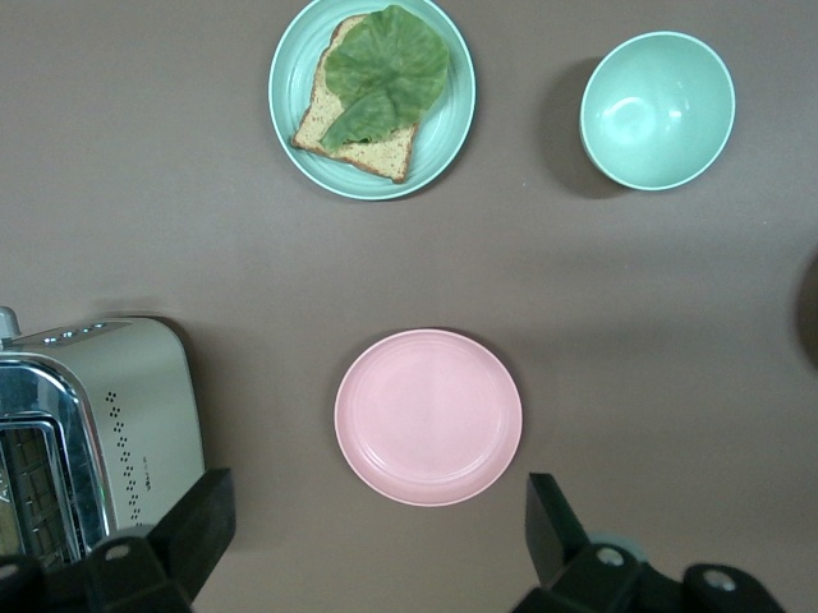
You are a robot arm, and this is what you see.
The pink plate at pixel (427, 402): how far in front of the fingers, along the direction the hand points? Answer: roughly 37.4 centimetres
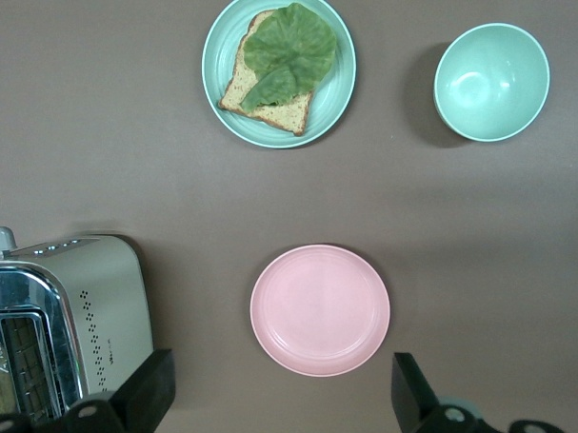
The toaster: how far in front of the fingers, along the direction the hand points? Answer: roughly 21.9 centimetres
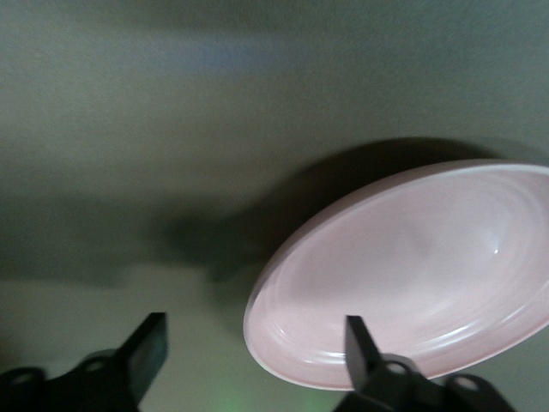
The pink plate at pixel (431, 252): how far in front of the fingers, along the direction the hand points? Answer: roughly 2.9 centimetres
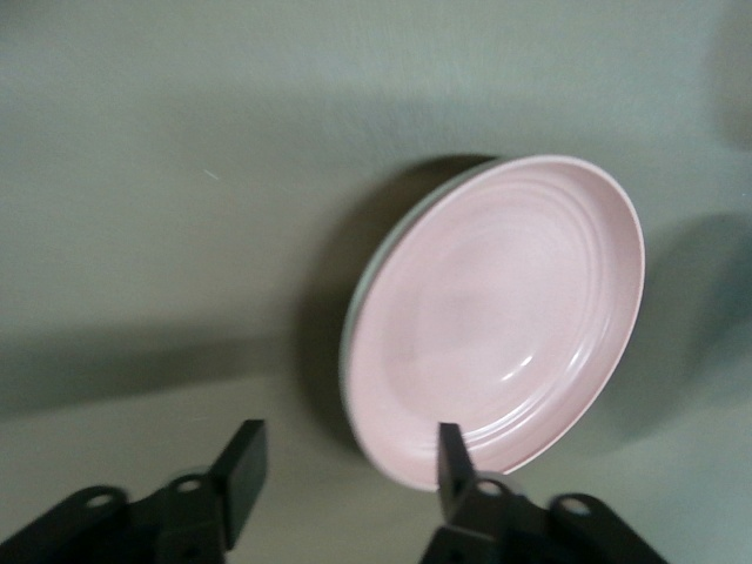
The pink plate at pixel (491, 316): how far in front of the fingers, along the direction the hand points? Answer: roughly 10.0 centimetres
